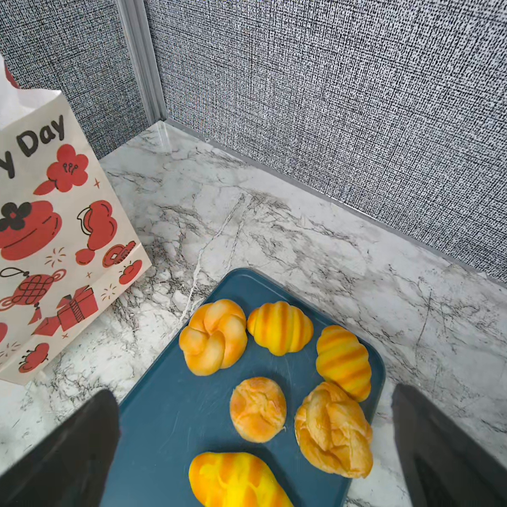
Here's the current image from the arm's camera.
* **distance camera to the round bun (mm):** 331
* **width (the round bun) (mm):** 67
